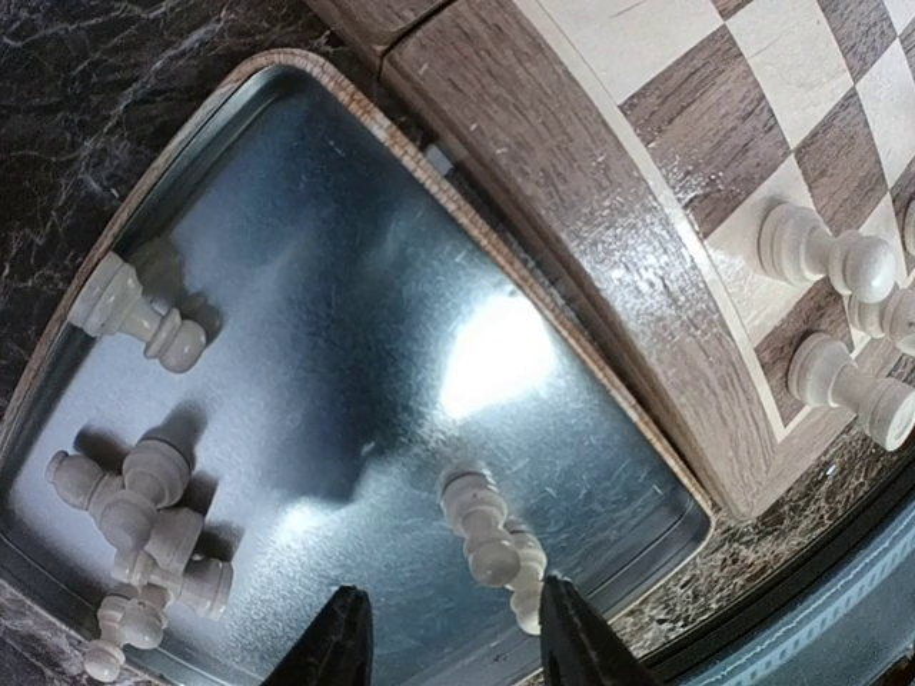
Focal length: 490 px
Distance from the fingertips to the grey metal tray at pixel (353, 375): 5 centimeters.
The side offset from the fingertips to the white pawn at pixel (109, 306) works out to 6 centimeters to the left.
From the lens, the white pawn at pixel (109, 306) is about 7 centimeters away.
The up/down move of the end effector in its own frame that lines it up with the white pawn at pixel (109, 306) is 6 centimeters up.
